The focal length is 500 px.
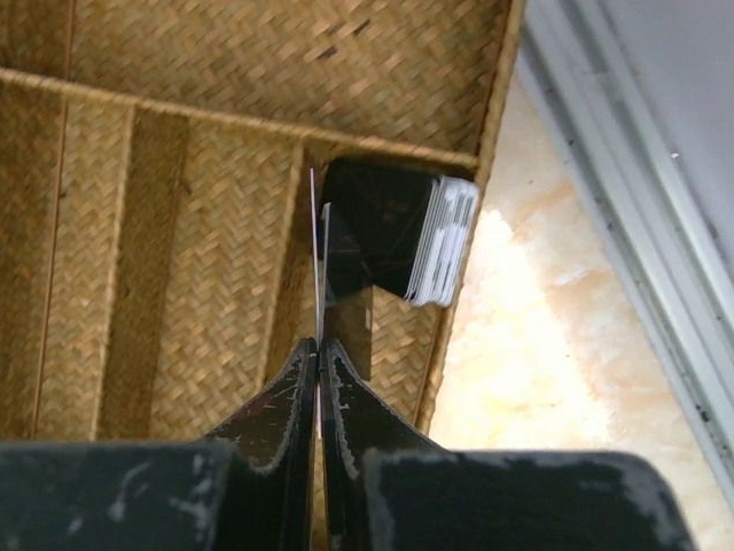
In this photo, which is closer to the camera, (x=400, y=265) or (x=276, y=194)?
(x=400, y=265)

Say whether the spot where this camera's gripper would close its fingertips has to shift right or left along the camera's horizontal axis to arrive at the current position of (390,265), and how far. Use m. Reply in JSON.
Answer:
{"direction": "right", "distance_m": 0.025}

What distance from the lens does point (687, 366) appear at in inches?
11.76

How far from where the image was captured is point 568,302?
0.921ft

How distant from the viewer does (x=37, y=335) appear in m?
0.312

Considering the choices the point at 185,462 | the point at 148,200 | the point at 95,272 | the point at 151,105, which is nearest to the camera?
the point at 185,462

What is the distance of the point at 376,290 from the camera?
29.0 centimetres

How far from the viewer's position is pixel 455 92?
0.271 metres

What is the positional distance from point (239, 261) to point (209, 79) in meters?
0.107

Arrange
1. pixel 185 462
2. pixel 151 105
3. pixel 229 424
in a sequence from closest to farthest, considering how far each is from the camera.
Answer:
pixel 185 462, pixel 229 424, pixel 151 105

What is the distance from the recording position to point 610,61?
0.957ft

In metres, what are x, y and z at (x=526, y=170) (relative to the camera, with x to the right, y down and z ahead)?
(0.086, -0.057, 0.274)

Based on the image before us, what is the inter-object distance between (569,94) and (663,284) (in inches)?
4.69

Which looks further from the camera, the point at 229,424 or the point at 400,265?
the point at 400,265

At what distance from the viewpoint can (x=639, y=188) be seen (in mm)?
296

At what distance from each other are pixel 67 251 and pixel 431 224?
238mm

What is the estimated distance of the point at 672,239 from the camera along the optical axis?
310mm

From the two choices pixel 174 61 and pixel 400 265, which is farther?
pixel 174 61

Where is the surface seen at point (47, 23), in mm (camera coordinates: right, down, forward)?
(-181, -143, 268)

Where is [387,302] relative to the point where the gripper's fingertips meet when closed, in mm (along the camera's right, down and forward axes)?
(26, -6, 143)

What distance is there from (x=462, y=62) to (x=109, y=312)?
0.744ft

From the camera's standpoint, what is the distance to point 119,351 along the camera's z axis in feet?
0.862

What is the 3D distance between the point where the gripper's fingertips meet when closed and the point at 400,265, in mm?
89

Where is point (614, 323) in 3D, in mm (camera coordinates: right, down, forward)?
(135, 26, 280)

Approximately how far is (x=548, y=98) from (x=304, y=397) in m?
0.256

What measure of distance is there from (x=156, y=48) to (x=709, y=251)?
353 millimetres

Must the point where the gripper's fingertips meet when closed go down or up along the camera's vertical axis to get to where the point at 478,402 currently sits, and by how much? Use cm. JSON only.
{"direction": "down", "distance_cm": 5.3}
